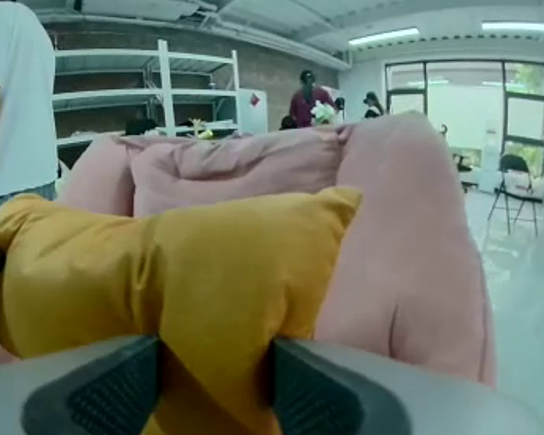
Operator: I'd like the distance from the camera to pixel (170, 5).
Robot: 2.057 metres
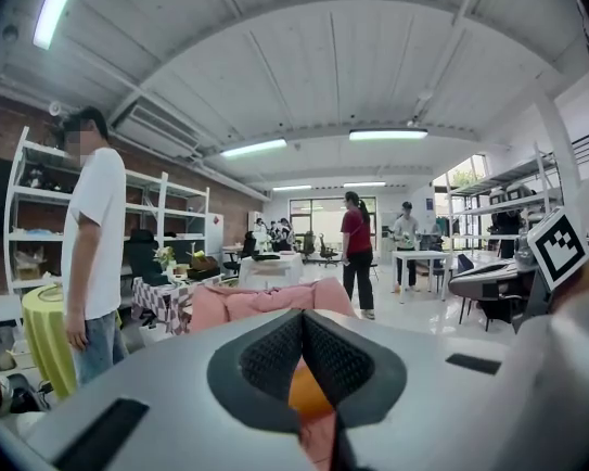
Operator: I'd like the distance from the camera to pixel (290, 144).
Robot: 3.112 metres
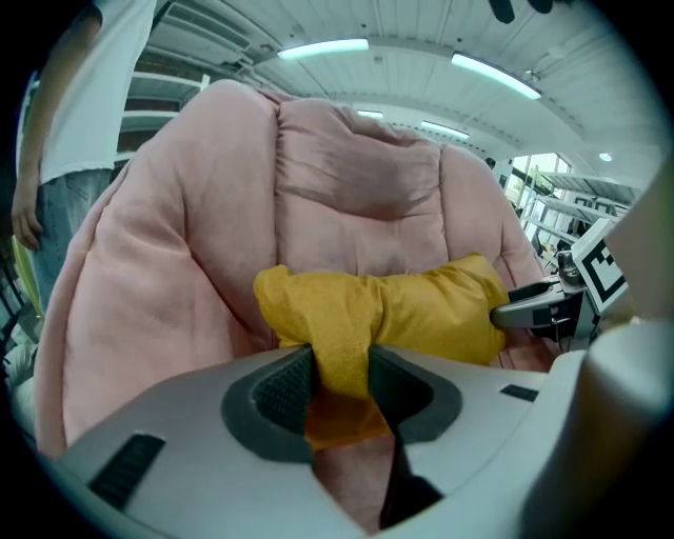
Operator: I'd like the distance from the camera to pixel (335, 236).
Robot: 0.239 metres
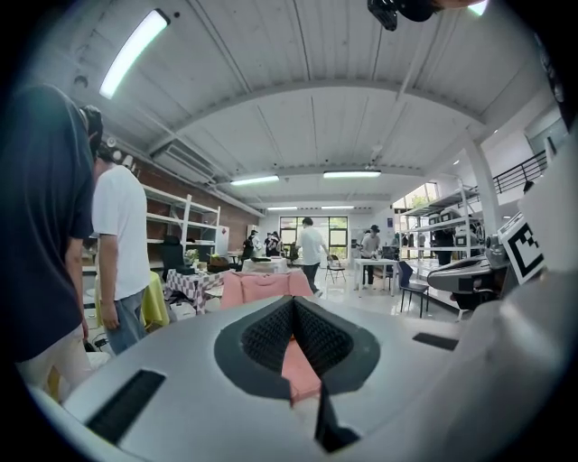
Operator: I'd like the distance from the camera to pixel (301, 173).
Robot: 3.045 metres
